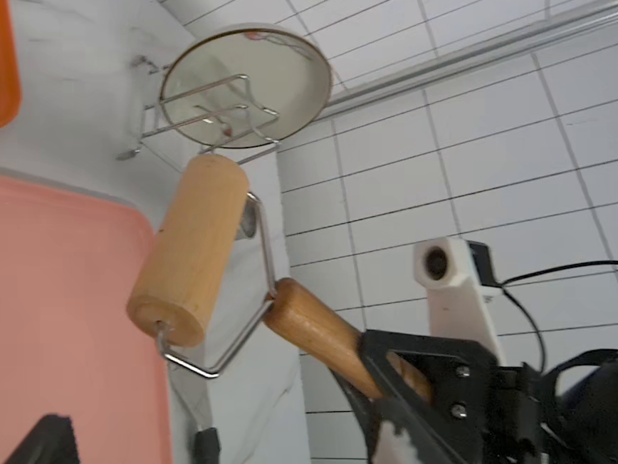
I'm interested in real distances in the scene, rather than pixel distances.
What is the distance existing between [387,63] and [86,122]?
558mm

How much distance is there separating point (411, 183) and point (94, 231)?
0.569 metres

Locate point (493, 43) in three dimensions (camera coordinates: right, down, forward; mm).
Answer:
(286, -288, 827)

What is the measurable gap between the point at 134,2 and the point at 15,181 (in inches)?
13.07

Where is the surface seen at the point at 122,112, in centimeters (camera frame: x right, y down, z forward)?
(-20.5, -12.3, 49.4)

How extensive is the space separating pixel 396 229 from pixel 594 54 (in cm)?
37.6

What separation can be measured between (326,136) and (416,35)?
22.3 centimetres

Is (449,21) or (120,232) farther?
(449,21)

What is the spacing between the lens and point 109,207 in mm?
438

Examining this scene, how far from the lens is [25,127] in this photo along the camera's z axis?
355mm

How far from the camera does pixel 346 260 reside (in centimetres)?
85.9

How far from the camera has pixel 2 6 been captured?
0.337 meters

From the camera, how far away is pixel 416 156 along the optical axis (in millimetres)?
860

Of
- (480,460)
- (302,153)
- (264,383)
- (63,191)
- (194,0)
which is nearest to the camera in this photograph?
(480,460)

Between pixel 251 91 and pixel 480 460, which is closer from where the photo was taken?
pixel 480 460

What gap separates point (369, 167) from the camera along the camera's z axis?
87.7 cm

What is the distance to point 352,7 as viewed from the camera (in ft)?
2.276

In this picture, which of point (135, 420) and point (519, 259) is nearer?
point (135, 420)

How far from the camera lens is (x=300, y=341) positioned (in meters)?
0.252

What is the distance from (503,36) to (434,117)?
0.152 metres

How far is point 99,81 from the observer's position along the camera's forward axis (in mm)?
463

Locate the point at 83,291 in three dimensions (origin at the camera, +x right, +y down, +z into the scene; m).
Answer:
(-0.193, 0.050, 0.393)

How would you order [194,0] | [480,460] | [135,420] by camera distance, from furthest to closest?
1. [194,0]
2. [135,420]
3. [480,460]
